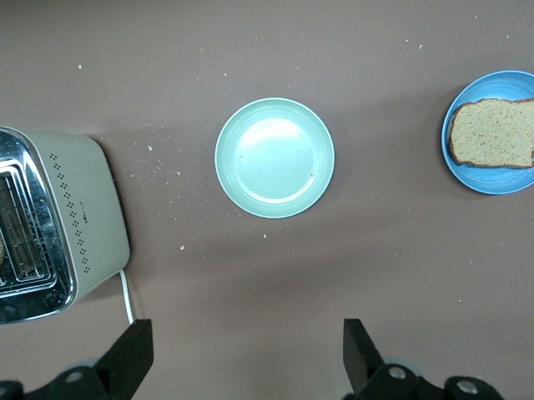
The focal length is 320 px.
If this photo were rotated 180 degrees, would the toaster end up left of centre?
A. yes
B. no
B
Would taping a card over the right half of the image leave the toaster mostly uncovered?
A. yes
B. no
A
